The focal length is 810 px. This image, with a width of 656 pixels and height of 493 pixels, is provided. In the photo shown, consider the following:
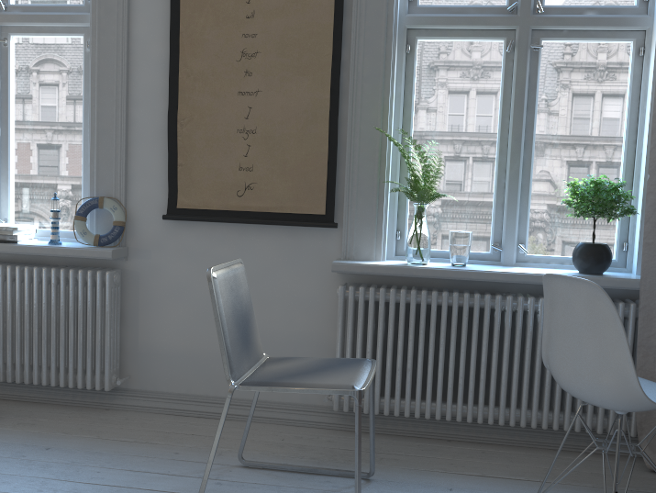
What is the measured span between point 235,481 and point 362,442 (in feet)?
2.33

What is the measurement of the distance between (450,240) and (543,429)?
0.86 m

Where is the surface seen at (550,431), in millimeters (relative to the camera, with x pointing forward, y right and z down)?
(3458, 946, 784)

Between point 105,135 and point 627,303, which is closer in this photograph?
point 627,303

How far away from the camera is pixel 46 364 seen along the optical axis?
144 inches

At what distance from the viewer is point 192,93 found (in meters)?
3.57

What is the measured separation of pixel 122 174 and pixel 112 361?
0.84 meters

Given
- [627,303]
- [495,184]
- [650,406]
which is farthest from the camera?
[495,184]

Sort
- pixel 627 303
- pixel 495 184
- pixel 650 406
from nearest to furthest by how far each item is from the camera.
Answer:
pixel 650 406 → pixel 627 303 → pixel 495 184

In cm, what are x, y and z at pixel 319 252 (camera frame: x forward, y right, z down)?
(358, -4, 3)

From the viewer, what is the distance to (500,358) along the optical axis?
11.5ft

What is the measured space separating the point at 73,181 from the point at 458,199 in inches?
70.9

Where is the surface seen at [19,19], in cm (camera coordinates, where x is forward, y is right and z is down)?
(378, -143, -105)

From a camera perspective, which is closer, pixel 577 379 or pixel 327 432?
pixel 577 379

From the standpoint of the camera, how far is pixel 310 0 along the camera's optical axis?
3.47 metres

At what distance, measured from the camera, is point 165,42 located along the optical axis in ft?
11.9

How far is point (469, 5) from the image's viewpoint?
3536 millimetres

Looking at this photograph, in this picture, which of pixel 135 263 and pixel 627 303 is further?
pixel 135 263

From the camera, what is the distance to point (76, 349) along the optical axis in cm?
366

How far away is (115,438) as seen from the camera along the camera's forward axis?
329cm

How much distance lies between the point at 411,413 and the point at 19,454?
1628 mm

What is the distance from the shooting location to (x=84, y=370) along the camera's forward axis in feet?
12.0

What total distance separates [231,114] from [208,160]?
0.74 feet
